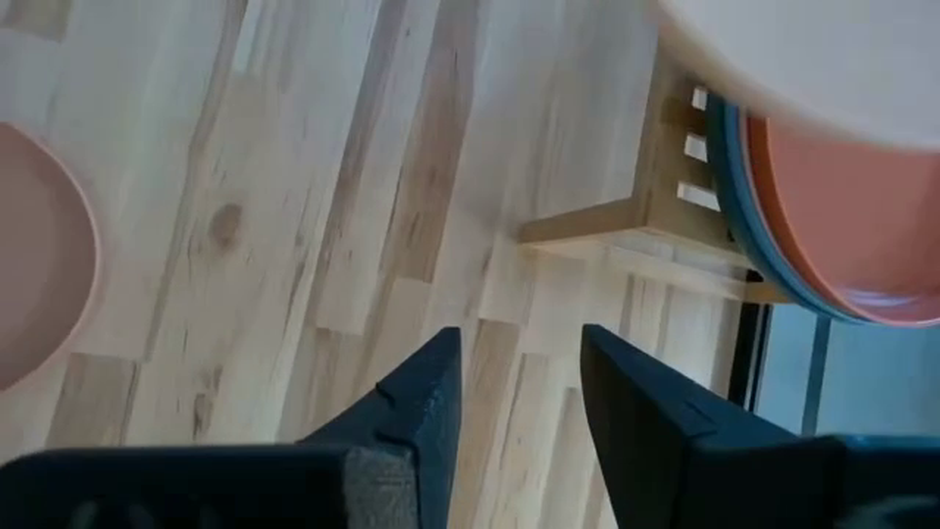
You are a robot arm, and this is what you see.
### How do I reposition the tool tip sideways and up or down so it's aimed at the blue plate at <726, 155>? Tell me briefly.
10 centimeters right and 3 centimeters up, then it's aligned.

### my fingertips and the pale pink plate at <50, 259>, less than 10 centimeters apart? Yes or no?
No

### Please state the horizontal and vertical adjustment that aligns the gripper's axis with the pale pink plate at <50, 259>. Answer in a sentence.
The sideways and vertical offset from the gripper's axis to the pale pink plate at <50, 259> is 28 centimeters left and 4 centimeters down.

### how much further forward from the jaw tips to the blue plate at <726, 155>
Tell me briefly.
About 12 centimeters along the axis.

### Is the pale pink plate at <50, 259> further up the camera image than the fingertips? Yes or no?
Yes.

